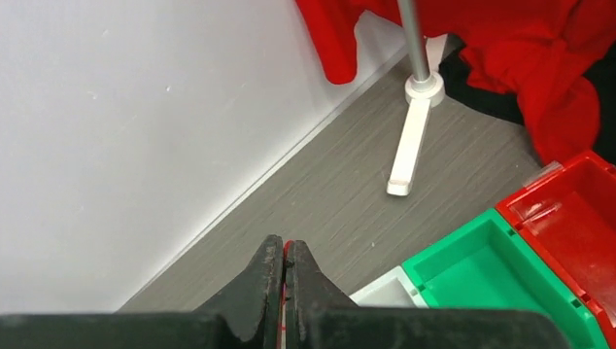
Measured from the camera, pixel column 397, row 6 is 0.579 meters away.
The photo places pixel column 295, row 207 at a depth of 0.653 meters.
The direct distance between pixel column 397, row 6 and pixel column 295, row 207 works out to 0.319 meters.
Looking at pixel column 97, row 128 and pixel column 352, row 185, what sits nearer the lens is pixel column 97, row 128.
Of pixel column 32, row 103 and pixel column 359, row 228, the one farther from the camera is pixel column 359, row 228.
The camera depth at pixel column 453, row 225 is 0.557 meters.
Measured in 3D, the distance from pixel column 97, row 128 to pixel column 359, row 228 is 0.368 meters.
